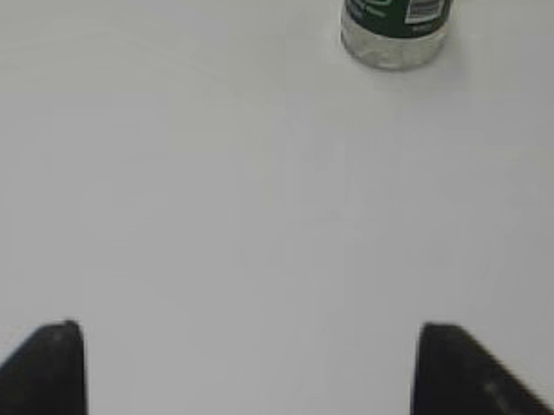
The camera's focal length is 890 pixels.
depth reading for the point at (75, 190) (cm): 43
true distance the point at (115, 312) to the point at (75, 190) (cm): 7
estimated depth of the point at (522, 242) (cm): 43
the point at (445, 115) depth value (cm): 48
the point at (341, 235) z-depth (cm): 43
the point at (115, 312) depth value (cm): 39
